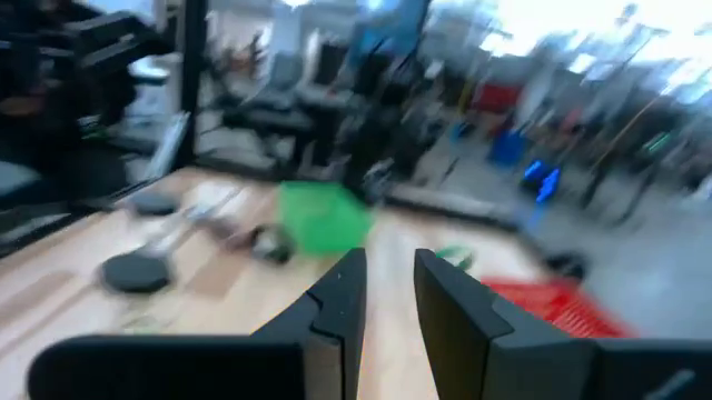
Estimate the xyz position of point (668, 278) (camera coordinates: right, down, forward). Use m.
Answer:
(2.802, 0.697, 3.219)

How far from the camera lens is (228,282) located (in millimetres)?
421

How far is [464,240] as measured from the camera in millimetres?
708

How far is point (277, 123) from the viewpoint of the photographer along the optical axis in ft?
3.927

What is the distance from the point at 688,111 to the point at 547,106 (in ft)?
5.019

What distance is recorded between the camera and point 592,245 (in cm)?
363.5

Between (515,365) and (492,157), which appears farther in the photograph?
(492,157)

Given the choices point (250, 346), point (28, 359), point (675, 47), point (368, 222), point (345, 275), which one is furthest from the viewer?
point (675, 47)

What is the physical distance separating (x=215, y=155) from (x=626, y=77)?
202.40 inches

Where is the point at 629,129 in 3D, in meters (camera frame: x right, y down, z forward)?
(3.361, -0.880, 4.411)

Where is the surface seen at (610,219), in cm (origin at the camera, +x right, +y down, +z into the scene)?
(323.5, 23.7, 456.6)

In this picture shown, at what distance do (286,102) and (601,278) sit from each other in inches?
116.02

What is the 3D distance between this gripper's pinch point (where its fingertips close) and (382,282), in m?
0.398

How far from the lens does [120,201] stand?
53.9cm

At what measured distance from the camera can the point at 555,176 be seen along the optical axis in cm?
472.7

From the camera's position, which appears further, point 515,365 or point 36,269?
point 36,269

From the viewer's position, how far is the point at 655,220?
4.614m

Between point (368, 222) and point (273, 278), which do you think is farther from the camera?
point (368, 222)

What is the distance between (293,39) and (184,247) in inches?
170.65

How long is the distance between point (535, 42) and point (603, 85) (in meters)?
0.965

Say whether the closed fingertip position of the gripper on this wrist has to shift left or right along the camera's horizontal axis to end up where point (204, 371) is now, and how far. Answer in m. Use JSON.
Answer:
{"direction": "left", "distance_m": 0.026}

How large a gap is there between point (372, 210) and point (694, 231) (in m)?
5.758

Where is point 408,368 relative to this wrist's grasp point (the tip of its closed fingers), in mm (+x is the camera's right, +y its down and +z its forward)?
(42, 147, 248)

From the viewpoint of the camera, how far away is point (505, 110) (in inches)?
184.86

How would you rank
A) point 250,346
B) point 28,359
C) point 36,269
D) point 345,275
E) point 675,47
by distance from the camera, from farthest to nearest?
point 675,47, point 36,269, point 28,359, point 345,275, point 250,346

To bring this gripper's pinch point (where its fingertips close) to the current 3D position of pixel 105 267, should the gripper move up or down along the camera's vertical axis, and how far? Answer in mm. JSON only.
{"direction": "down", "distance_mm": 27}

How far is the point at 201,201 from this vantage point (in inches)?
23.90
